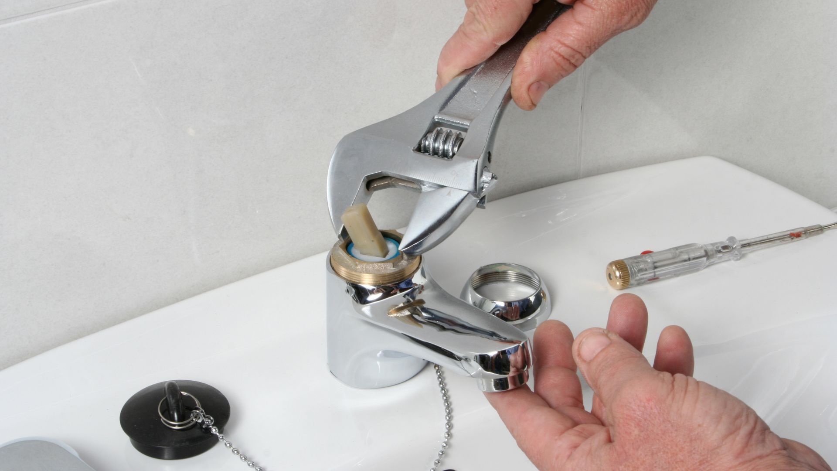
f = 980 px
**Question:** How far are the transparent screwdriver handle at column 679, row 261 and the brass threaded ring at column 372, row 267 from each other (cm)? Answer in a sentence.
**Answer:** Between the transparent screwdriver handle at column 679, row 261 and the brass threaded ring at column 372, row 267, the distance is 19.3 cm.

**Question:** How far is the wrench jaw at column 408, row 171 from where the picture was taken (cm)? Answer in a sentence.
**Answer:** The distance from the camera to the wrench jaw at column 408, row 171 is 44.0 cm.

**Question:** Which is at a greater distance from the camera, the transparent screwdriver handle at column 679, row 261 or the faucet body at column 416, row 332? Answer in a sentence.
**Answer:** Between the faucet body at column 416, row 332 and the transparent screwdriver handle at column 679, row 261, the one that lies farther from the camera is the transparent screwdriver handle.

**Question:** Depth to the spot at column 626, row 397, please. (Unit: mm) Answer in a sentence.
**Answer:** The spot at column 626, row 397 is at a depth of 385 mm.

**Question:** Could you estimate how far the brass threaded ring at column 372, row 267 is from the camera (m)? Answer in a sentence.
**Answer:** From the lens, the brass threaded ring at column 372, row 267 is about 0.424 m away.

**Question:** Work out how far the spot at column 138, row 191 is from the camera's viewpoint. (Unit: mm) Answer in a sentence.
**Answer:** The distance from the camera to the spot at column 138, row 191 is 485 mm.

